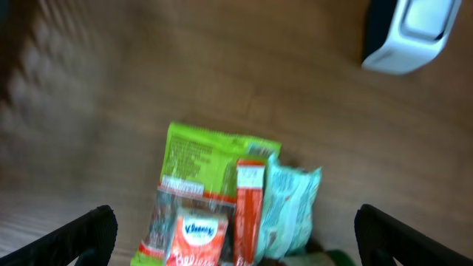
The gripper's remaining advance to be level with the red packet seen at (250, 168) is 16.4 cm.
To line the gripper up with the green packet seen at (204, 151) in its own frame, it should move 3.7 cm left and 6.9 cm down.
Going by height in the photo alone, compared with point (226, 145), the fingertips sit lower.
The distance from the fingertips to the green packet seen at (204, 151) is 18.7 cm.
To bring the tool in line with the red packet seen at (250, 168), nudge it right.
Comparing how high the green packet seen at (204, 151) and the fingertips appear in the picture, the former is higher.
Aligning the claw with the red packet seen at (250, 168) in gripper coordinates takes 1.6 cm right and 8.9 cm down.
